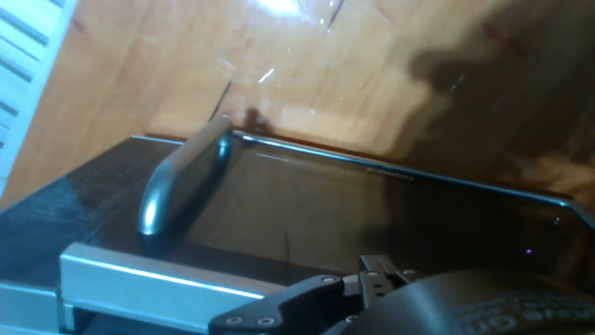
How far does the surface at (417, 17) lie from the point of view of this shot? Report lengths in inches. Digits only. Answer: 15.6
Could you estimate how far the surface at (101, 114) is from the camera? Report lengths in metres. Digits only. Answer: 0.452
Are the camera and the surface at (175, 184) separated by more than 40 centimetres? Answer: No.
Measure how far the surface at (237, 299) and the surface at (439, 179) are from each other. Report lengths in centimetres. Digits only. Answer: 29.9
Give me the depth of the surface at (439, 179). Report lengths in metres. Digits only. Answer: 0.428
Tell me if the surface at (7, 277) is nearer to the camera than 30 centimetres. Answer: Yes.
